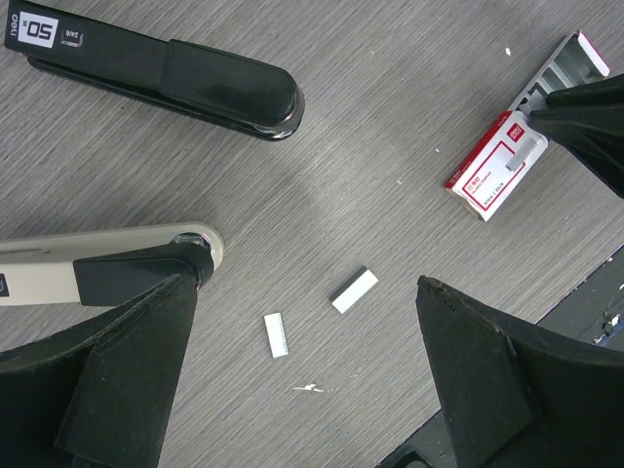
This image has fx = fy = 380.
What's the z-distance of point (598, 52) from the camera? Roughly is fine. Approx. 0.27 meters
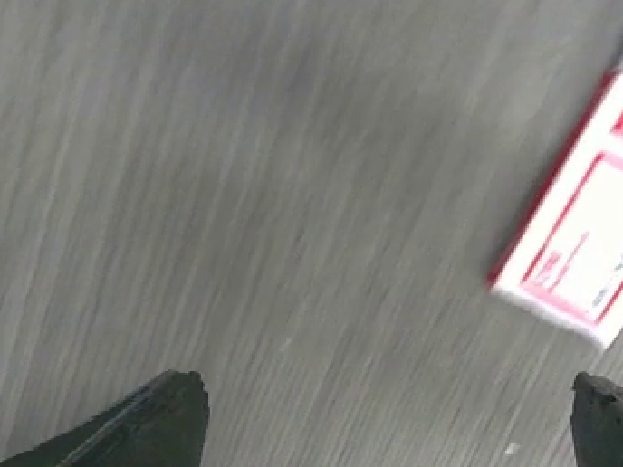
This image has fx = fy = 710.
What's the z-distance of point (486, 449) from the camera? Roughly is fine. Approx. 0.21 meters
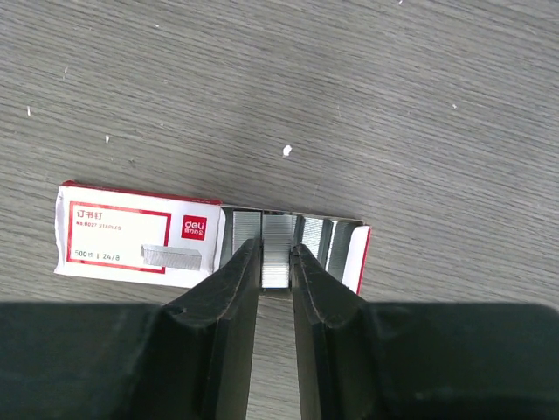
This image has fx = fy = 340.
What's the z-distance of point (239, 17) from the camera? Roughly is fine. Approx. 0.15 meters
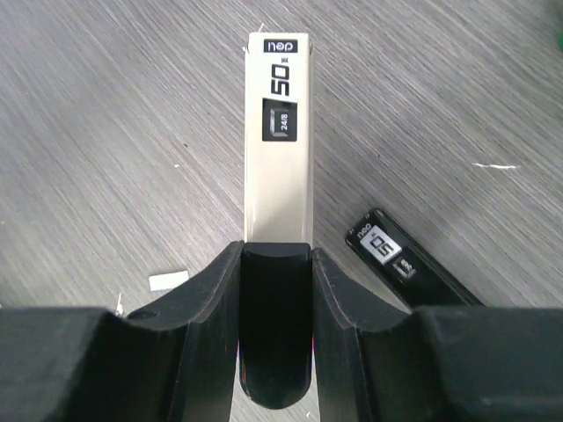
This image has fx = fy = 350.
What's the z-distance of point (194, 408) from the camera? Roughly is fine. Approx. 0.07 meters
